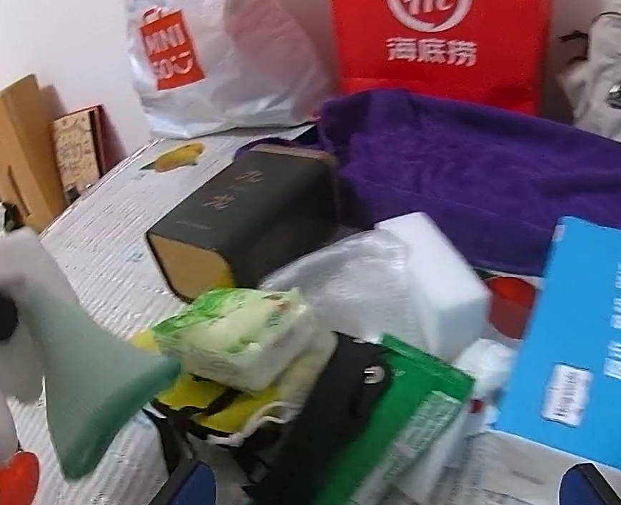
<question>Can you tell me which is farther away, the point at 212,246 or the point at 618,485?</question>
<answer>the point at 212,246</answer>
<question>The point at 447,445 or the point at 242,69, which one's closer?</question>
<answer>the point at 447,445</answer>
<question>Work out how far the point at 179,25 is from the camera's viewpoint. Roughly is fine.</question>
<answer>0.43 metres</answer>
<question>Estimate, in the real 3D scene, the distance from the point at 179,25 to the point at 447,445. Roughly is fine.</question>
<answer>0.47 metres</answer>
<question>Compute the depth of the point at 372,491 in camera coordinates. Roughly is fine.</question>
<answer>0.17 metres</answer>
<question>If I drew a straight line from the point at 242,69 to the point at 103,466, how long would it be? Roughly is fine.</question>
<answer>0.41 metres</answer>
